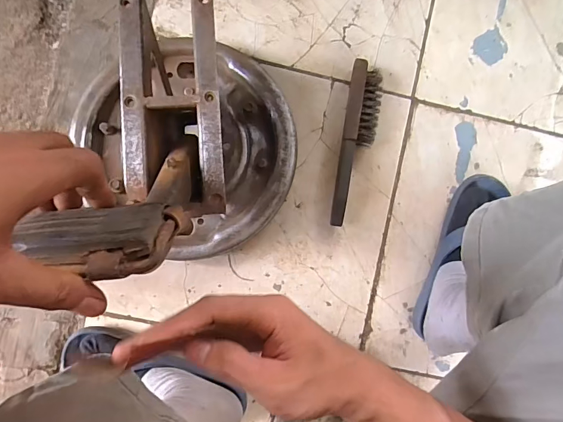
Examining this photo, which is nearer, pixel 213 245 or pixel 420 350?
pixel 213 245

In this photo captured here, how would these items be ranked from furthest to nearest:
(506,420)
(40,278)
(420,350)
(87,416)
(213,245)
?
(420,350) > (213,245) > (87,416) > (506,420) > (40,278)

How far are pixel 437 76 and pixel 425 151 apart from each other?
0.113 metres

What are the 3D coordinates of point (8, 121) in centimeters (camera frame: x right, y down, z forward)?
(-38.6, -12.7, 57.0)

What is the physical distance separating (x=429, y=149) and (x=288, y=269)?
275 mm

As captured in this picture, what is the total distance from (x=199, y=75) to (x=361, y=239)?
0.319 m

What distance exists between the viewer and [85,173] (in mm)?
199

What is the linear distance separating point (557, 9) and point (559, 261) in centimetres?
50.1

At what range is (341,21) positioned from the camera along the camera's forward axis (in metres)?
0.569

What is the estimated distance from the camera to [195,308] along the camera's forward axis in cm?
21.8

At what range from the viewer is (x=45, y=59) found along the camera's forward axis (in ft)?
1.869

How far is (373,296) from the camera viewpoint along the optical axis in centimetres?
57.5

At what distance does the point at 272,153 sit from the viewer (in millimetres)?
538

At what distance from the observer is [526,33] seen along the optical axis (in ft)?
1.845

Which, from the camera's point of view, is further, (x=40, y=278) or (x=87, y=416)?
(x=87, y=416)

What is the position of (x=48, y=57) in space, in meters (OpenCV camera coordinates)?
(-0.331, -0.219, 0.569)

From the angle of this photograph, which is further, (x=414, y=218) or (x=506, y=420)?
(x=414, y=218)

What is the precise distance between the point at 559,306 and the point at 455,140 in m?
0.375

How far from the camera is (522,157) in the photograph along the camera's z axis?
22.60 inches

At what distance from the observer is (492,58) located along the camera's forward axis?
0.566 m

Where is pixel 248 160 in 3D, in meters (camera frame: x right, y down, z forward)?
(-0.045, -0.071, 0.542)

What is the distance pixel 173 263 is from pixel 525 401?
1.469 ft

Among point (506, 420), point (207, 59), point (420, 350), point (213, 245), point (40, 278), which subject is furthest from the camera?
point (420, 350)
